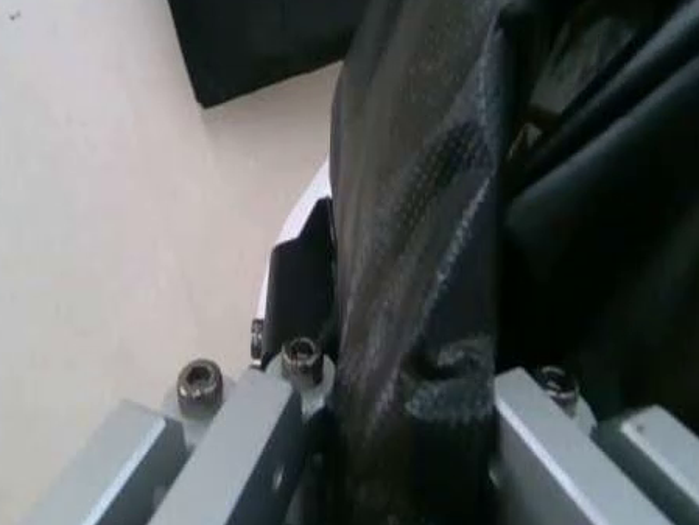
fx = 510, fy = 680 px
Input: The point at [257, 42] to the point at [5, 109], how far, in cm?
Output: Looks like 19.6 centimetres.
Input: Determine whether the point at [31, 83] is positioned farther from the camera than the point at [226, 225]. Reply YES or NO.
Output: NO
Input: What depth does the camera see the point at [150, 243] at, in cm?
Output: 42.8 centimetres or so.
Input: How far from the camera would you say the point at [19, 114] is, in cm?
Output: About 35.7 centimetres from the camera.
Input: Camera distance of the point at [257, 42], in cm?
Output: 37.6 centimetres or so.
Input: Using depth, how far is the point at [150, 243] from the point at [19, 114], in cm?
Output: Close to 12.8 centimetres.
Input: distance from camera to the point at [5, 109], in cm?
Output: Roughly 35.3 centimetres from the viewpoint.
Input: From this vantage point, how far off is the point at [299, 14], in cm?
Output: That's 37.7 centimetres.
